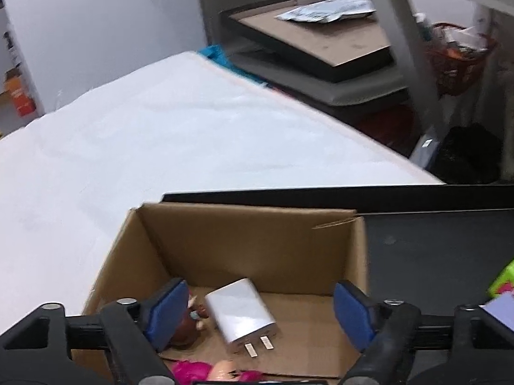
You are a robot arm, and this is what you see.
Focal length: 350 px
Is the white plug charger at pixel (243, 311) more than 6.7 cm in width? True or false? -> false
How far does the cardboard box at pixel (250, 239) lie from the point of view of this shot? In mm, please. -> The camera is 220 mm from the cardboard box at pixel (250, 239).
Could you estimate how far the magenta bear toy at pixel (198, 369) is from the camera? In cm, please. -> It's 19.8 cm away.
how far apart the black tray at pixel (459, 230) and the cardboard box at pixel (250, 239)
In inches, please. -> I'd say 7.8 in.
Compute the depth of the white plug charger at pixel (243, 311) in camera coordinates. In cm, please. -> Roughly 22.8 cm.
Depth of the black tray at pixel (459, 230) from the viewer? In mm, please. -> Approximately 281 mm.
